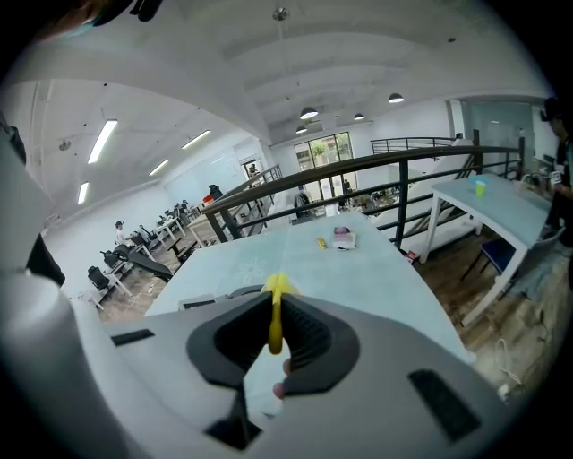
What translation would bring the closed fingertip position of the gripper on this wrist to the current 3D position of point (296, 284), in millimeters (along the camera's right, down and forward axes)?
(70, 143, 339)

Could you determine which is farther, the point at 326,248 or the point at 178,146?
the point at 178,146

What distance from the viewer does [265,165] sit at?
15.674 feet

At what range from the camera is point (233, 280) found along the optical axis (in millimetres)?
570

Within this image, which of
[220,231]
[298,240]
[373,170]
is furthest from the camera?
[373,170]

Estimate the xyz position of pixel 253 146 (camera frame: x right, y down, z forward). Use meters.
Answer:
(-0.918, -3.020, 4.517)

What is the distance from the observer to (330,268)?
45.3cm

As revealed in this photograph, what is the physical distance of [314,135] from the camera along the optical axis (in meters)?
5.487

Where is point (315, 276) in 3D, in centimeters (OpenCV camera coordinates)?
(12.9, 16.9, 44.9)

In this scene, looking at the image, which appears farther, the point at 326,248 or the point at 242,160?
the point at 242,160

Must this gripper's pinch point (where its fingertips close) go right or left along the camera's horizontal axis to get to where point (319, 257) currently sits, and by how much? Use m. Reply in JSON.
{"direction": "right", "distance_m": 0.168}

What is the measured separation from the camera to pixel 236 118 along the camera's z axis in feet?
6.632

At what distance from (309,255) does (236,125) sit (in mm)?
2989

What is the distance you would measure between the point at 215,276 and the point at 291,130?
22.074ft

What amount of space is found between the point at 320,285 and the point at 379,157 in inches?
34.62

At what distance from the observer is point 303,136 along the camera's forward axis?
218.25 inches

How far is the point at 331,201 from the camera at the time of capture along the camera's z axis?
908 millimetres

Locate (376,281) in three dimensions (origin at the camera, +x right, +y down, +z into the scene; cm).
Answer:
(29.6, 16.0, 34.2)

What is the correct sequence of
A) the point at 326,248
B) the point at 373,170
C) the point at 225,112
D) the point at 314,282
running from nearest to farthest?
1. the point at 314,282
2. the point at 326,248
3. the point at 225,112
4. the point at 373,170

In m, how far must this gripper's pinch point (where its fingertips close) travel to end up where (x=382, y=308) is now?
0.358

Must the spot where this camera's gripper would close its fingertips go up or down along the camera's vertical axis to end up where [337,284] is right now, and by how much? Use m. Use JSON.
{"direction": "down", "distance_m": 0.125}

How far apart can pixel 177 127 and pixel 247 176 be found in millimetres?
2939

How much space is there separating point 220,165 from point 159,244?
394.0 centimetres

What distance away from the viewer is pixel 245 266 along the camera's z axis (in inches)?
24.67

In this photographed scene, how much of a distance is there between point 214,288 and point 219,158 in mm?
5267

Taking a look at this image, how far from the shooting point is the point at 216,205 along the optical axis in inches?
37.64
